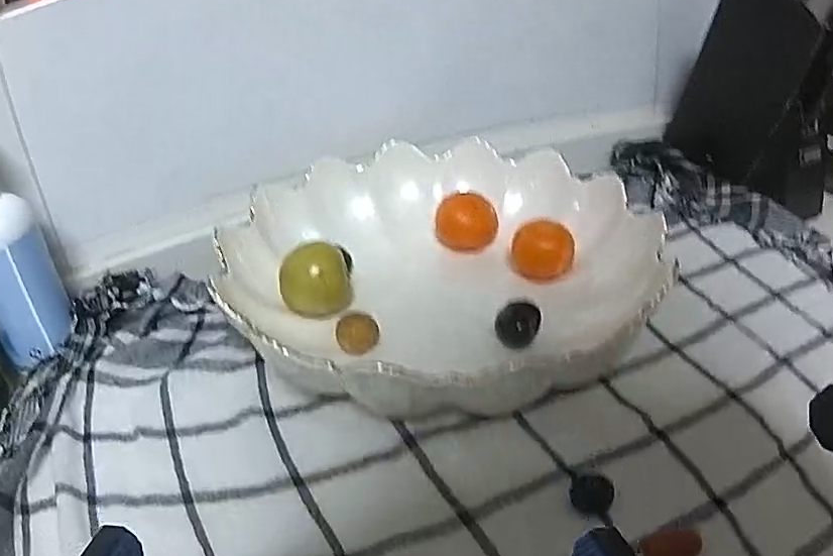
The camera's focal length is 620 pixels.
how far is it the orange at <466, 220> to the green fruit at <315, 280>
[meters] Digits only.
0.129
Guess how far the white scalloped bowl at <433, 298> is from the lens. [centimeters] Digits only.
42.1
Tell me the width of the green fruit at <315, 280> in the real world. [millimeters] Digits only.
45
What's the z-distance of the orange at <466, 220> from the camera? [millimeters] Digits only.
440
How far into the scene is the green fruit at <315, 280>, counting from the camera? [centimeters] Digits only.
39.0
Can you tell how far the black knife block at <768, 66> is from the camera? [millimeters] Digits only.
397
